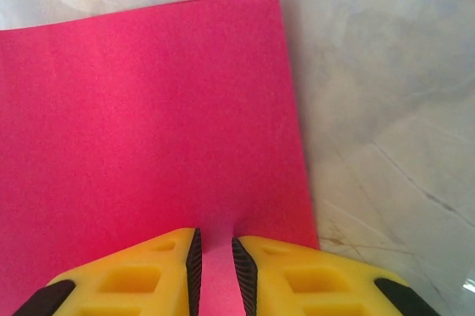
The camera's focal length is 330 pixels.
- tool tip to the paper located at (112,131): 4.4 centimetres
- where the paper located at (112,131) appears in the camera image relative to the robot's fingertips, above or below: above
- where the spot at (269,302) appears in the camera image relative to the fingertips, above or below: below
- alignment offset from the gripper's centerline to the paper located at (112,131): left 2.9 centimetres and up 3.2 centimetres
